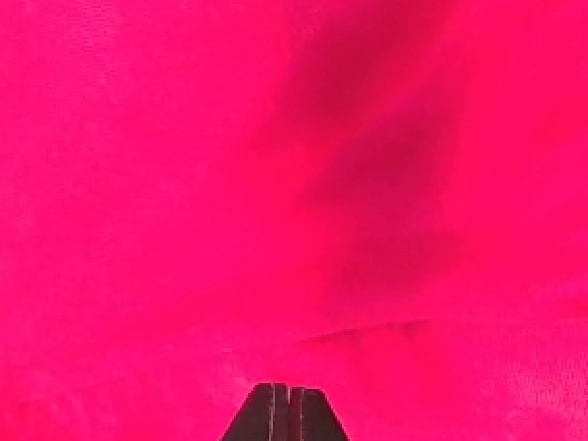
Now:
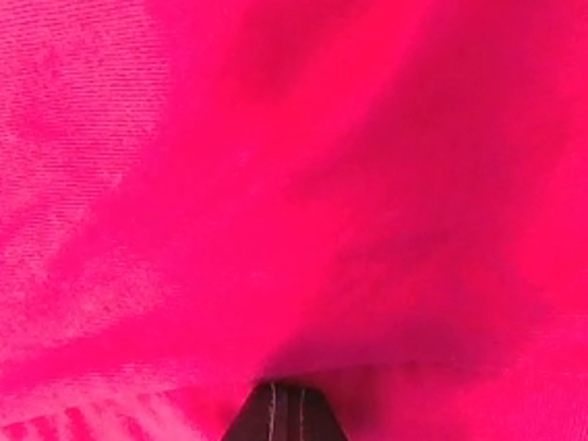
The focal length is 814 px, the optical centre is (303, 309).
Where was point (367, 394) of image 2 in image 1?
[392, 351]
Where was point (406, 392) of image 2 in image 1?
[425, 349]
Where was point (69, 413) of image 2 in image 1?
[136, 375]
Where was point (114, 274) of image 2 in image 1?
[185, 251]
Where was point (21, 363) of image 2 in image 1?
[97, 331]
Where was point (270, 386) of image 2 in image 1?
moved
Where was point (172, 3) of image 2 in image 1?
[253, 30]
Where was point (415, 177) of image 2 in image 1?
[436, 168]
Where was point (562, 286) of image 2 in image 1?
[551, 254]
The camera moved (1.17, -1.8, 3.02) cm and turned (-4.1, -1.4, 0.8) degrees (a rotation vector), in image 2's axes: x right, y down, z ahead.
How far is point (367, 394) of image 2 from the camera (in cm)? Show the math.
In image 1: (392, 351)
Lens distortion: small
Corrected for the turn = (392, 351) rotated by (4.1, 1.4, -0.8) degrees = (412, 291)
Parallax in y = 291 - 394 = -103 px
Pixels from centre = 291 - 309 = -18 px
Depth = (focal length * move down - pixels from centre * move ahead) / parallax = (814 * (-1.8) - (-18) * 3.02) / (-103) = (-1465.2 - (-54.36)) / (-103) = -1410.84 / (-103) = 13.7 cm
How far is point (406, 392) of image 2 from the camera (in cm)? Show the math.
In image 1: (425, 349)
Lens distortion: small
Corrected for the turn = (425, 349) rotated by (4.1, 1.4, -0.8) degrees = (445, 289)
Parallax in y = 289 - 392 = -103 px
Pixels from centre = 289 - 309 = -20 px
Depth = (focal length * move down - pixels from centre * move ahead) / parallax = (814 * (-1.8) - (-20) * 3.02) / (-103) = (-1465.2 - (-60.4)) / (-103) = -1404.8 / (-103) = 13.6 cm
